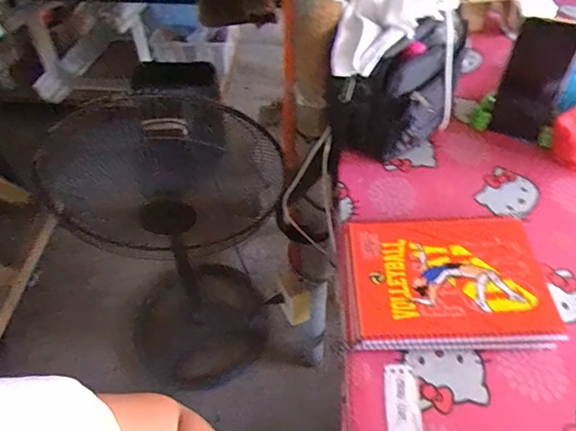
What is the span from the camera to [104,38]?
6.890 feet

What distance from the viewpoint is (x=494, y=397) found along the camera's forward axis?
1.452 ft

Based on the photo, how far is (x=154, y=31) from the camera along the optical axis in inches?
72.71

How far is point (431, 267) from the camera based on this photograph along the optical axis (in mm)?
512

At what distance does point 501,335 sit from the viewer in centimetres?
46.0

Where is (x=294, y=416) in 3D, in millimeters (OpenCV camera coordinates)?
(16, 535, 1241)

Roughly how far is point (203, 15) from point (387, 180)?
127.8 cm

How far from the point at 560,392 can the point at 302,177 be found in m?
0.448

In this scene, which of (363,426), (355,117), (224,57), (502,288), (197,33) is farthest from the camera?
(224,57)

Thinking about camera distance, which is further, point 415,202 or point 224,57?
point 224,57

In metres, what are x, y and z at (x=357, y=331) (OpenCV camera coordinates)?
(0.070, 0.118, 0.473)

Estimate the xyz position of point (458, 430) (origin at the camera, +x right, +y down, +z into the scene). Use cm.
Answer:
(15.6, 19.8, 42.8)

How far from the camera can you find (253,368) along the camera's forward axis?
1.326 m

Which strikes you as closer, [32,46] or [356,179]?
[356,179]

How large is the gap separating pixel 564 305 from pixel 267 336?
98.1cm

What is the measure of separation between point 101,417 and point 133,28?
197.1cm

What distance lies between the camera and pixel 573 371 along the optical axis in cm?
45.4

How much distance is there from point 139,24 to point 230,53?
38.6cm

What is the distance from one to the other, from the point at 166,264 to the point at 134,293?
0.151 m

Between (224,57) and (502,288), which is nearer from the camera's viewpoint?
(502,288)

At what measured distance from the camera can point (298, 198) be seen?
80.4cm

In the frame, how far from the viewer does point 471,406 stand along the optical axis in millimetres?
441

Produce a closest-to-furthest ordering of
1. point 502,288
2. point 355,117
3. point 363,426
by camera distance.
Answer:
point 363,426, point 502,288, point 355,117
